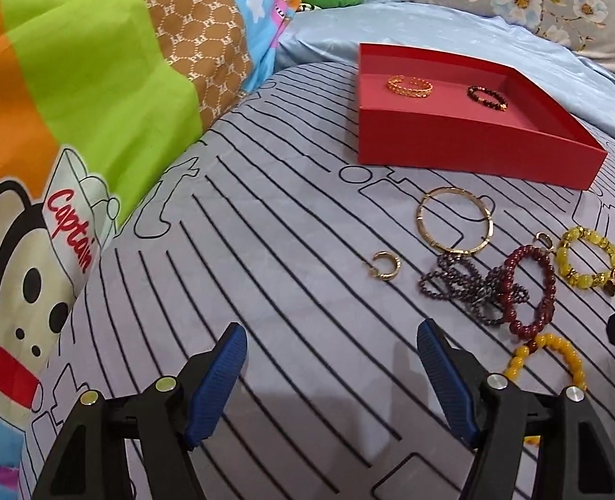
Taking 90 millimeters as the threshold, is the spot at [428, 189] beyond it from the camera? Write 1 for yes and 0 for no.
1
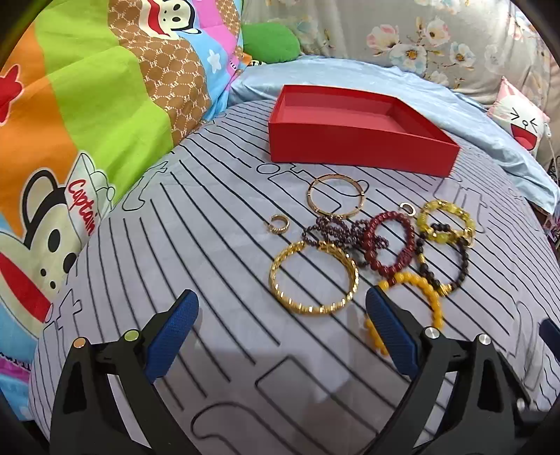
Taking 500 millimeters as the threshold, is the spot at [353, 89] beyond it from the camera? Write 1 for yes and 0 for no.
0
